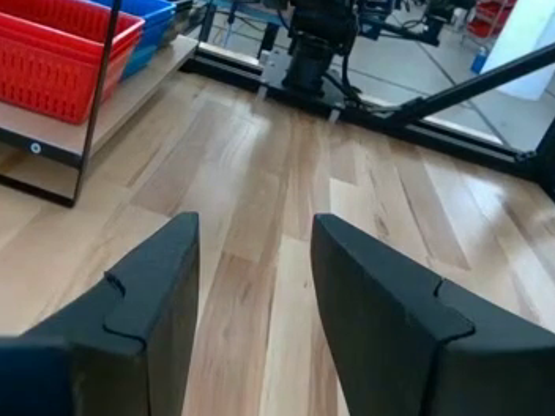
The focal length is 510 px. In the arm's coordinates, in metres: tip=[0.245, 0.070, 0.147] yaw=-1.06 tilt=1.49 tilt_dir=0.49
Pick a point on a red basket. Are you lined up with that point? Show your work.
Red basket: at (13, 35)
Going straight down, the gripper lands: below the image
Error right in the image ≈ -0.151 m
Error up in the image ≈ 0.282 m
Image right, in the arm's axes = (cos(yaw), sin(yaw)) = (cos(-1.06), sin(-1.06)) = (0.489, -0.872)
Image up, in the arm's axes = (-sin(yaw), cos(yaw)) = (0.872, 0.489)
Move = error right * image right + error up * image up = -0.151 * (0.489, -0.872) + 0.282 * (0.872, 0.489) = (0.172, 0.270) m
New position = tip + move = (0.245, 0.070) + (0.172, 0.270) = (0.417, 0.340) m
Distance to move = sqrt(0.172^2 + 0.270^2) = 0.320 m
Lined up (within 0.02 m)? 0.320 >= 0.02, so no
